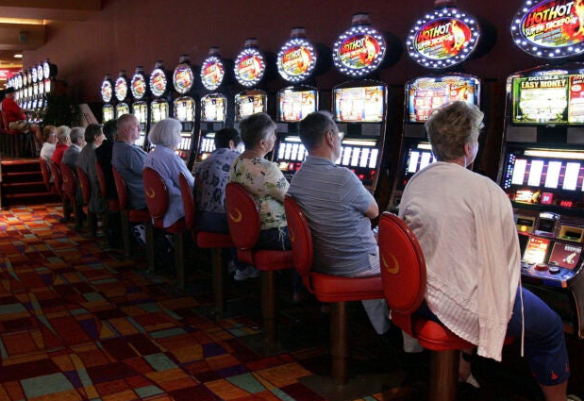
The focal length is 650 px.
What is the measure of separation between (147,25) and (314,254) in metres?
6.92

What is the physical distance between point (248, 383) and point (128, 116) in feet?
11.3

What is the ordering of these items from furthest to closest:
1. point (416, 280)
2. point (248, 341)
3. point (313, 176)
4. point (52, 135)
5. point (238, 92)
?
1. point (52, 135)
2. point (238, 92)
3. point (248, 341)
4. point (313, 176)
5. point (416, 280)

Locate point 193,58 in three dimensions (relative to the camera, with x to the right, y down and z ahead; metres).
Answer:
(-1.18, -1.71, 7.87)

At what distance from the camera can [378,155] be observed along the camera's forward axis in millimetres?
4131

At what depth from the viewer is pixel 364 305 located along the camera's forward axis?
336 centimetres

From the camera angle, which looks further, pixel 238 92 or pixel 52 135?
pixel 52 135

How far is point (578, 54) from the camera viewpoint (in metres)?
2.79

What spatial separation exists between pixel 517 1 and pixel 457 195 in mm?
1998

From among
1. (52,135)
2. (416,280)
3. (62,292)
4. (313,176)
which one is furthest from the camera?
(52,135)

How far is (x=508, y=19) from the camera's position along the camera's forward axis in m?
3.86

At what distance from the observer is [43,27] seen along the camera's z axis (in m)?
15.0

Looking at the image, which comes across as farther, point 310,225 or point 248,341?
point 248,341

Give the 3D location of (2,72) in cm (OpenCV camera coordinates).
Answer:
(-998, -442, 2264)

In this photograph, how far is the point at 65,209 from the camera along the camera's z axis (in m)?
8.66

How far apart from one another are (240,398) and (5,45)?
15.1 metres

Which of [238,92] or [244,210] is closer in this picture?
[244,210]

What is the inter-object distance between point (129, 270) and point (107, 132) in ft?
5.00

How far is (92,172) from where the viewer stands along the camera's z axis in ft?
22.1

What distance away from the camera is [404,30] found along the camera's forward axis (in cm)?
470

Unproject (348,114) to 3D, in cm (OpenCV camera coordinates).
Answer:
(39, -59, 444)

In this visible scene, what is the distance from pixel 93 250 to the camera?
22.2 feet

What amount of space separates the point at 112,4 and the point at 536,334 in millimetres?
9640
